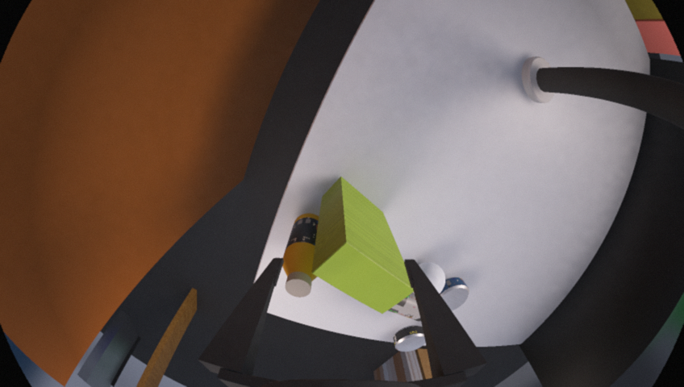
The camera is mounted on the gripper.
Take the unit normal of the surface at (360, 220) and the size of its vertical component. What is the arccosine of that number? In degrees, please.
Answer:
90
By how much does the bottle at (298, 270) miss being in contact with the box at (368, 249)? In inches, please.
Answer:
1.2
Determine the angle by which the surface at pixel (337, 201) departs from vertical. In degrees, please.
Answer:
0
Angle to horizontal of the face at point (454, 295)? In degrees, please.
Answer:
0
